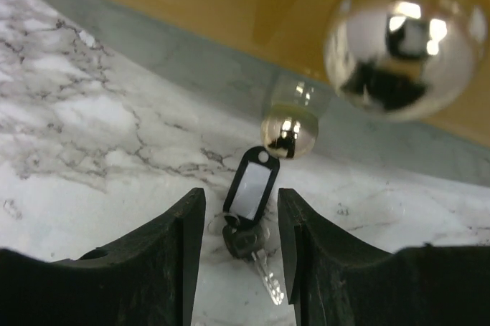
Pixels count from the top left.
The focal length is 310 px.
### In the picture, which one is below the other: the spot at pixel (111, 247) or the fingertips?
the spot at pixel (111, 247)

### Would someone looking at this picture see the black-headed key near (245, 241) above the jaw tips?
no

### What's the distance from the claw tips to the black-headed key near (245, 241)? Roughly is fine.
~0.04 m

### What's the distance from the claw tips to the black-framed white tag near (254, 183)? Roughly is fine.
~0.03 m

